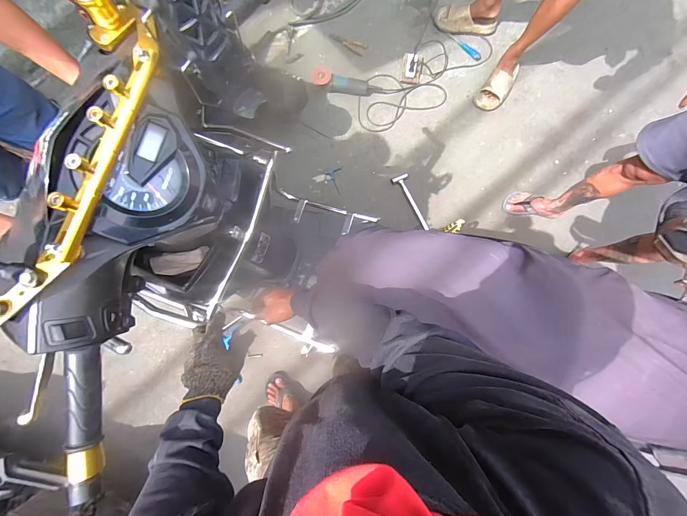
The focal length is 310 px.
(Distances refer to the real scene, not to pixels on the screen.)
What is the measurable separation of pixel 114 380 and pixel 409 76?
1828mm

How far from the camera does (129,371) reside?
123.7cm

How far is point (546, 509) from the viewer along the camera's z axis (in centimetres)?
15.8

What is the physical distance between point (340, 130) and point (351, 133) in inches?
2.31

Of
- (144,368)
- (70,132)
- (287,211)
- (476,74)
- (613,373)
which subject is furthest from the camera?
(476,74)

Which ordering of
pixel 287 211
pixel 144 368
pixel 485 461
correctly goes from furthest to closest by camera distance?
pixel 144 368
pixel 287 211
pixel 485 461

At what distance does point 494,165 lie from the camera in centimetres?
139.7

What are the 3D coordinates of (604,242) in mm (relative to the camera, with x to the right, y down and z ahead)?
(1236, -74, 1458)

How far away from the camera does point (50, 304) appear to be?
311 mm

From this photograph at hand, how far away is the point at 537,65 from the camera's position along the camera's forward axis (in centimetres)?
145.9

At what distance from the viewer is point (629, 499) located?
152 mm

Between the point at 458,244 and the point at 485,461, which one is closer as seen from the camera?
the point at 485,461

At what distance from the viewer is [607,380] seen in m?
0.474

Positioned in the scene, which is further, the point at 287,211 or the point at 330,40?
the point at 330,40

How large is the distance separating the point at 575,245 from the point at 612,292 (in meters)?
1.066

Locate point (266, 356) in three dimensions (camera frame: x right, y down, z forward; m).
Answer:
(-0.322, 0.411, 1.280)

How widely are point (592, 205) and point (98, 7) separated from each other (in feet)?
5.801

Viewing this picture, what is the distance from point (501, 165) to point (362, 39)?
900mm

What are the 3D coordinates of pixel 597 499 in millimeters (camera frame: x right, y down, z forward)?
(127, 121, 154)

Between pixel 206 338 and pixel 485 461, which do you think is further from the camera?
pixel 206 338

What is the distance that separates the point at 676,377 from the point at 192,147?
77.2 centimetres

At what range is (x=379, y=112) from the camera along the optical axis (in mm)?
1445

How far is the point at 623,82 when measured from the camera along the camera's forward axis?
4.856 ft
